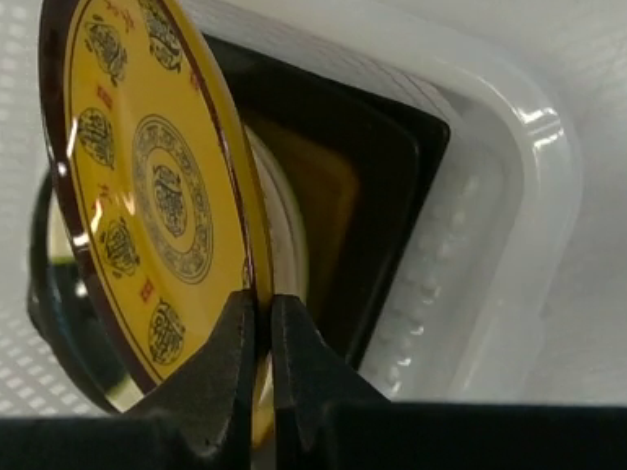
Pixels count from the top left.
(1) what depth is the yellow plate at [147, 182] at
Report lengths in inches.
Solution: 8.2 in.
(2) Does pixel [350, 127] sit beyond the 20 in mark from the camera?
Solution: No.
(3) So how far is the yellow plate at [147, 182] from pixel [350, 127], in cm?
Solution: 8.5 cm.
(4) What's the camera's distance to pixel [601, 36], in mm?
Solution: 242 mm.
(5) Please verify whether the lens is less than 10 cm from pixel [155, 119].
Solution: No.
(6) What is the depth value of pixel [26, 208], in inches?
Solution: 15.9 in.
